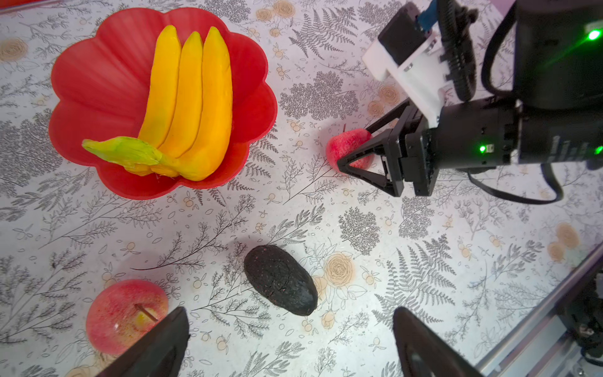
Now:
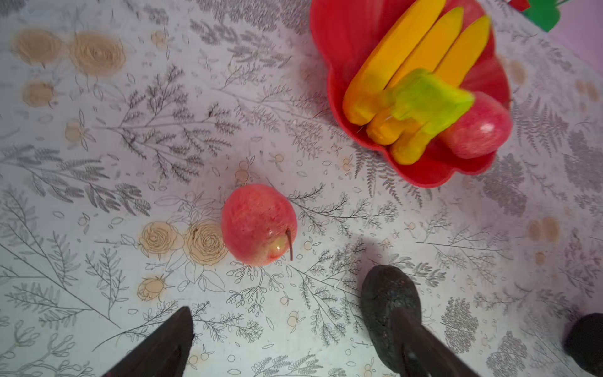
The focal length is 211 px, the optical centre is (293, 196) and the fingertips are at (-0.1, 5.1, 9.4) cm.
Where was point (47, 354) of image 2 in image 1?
out of view
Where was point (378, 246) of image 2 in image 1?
[254, 234]
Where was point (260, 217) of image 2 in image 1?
[101, 320]
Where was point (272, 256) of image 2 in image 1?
[142, 331]
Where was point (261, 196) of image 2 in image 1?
[99, 303]
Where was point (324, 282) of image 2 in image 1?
[228, 297]
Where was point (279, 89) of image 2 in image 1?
[96, 199]
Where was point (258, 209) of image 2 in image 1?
[97, 316]
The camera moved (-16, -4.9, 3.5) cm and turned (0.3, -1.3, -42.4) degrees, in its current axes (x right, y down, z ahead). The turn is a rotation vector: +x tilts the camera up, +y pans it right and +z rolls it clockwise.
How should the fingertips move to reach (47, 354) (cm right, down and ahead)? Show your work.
In image 1: out of view, so can't triangulate
Depth by eye ≈ 15.6 cm
Right of the camera ≈ -18.3 cm
Down from the camera ≈ 11.0 cm
From the fingertips = (right, down, depth) - fingertips = (-18.3, 11.0, 15.6) - (-0.1, 5.1, 9.4) = (-18.2, 5.9, 6.2) cm
Between the fingers? no
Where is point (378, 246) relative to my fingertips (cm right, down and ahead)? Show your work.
In image 1: (254, 234)
Lens distortion: small
Corrected for the turn = (254, 234) rotated by (-0.3, 1.3, 42.4) degrees = (243, 200)
Parallax in x = 243 - 378 = -135 px
Pixels from centre = 243 - 293 = -50 px
Depth = (focal length · move right - pixels from centre · move ahead) / parallax = (211 · (-16) - (-50) · 3.5) / (-135) = (-3376 - (-175)) / (-135) = -3201 / (-135) = 23.7 cm
Right of the camera ≈ 9.6 cm
Down from the camera ≈ 5.2 cm
From the fingertips = (right, down, depth) - fingertips = (9.6, 5.2, 23.7) - (-0.1, 5.1, 9.4) = (9.7, 0.1, 14.3) cm
Between the fingers? no
